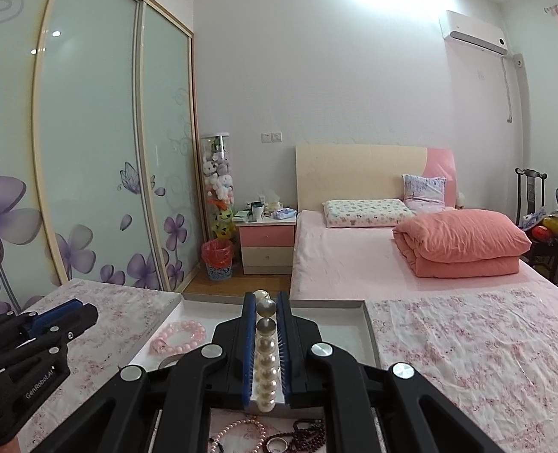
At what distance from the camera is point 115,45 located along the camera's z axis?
1041mm

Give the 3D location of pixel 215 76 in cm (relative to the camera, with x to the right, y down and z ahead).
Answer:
(-56.2, -136.8, 207.6)

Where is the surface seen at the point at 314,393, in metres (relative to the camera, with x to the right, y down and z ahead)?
(0.010, 0.046, 0.062)

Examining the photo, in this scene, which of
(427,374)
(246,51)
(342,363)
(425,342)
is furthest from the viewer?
(246,51)

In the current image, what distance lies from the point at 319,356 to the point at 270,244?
200.5 centimetres

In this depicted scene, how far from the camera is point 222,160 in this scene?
2.095m

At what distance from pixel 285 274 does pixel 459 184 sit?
1.891 metres

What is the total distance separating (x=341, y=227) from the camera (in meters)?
1.808

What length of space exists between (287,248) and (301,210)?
0.380 metres

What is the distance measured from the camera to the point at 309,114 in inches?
83.07

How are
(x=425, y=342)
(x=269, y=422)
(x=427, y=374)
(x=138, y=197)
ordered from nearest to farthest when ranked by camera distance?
(x=269, y=422) < (x=427, y=374) < (x=425, y=342) < (x=138, y=197)

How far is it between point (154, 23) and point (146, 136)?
3.042 ft

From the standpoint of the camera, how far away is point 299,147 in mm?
2143

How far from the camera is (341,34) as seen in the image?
1.863 m

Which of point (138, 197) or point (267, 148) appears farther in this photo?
point (267, 148)

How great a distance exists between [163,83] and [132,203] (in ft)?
3.133

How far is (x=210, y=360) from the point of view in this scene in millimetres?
69

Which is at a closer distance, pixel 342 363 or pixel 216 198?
pixel 342 363

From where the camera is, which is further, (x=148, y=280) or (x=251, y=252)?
(x=251, y=252)

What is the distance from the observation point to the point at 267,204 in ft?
7.318

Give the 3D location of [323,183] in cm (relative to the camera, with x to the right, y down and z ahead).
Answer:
(37.0, -36.0, 217.7)

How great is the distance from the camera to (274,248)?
2077 millimetres

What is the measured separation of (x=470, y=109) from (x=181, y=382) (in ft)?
9.559
